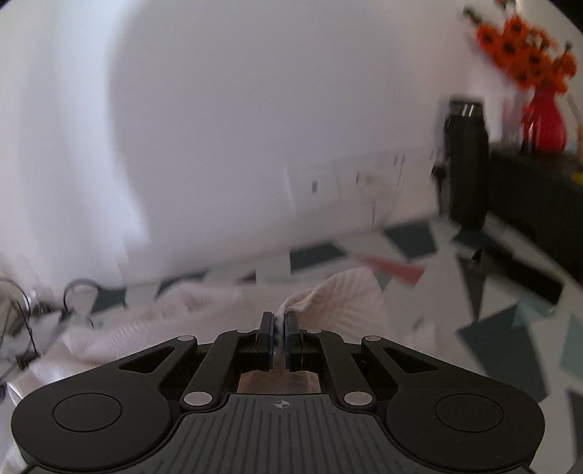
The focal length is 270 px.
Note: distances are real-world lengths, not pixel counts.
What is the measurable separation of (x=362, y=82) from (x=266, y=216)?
0.301 m

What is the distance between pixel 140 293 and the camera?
51.7 cm

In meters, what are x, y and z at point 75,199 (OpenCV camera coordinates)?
(-0.422, -0.114, 0.447)

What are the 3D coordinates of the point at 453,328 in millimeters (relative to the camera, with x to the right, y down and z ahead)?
(219, 92, 275)

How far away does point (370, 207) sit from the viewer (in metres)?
0.495

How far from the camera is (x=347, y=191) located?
48.0 cm

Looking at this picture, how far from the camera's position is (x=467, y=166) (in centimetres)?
37.4

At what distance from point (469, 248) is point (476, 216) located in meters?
0.081

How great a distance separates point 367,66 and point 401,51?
80 millimetres

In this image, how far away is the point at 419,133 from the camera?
428 mm

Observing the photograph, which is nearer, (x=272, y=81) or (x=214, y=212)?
(x=272, y=81)

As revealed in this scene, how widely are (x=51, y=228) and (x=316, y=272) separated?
1.962 feet

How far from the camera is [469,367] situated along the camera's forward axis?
22.4 cm

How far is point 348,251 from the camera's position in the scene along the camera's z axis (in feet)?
1.556

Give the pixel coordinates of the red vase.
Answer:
(544, 121)

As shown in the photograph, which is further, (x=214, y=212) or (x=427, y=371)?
(x=214, y=212)

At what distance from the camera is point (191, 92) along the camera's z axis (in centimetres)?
37.7

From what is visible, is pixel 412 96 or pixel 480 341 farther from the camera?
pixel 412 96
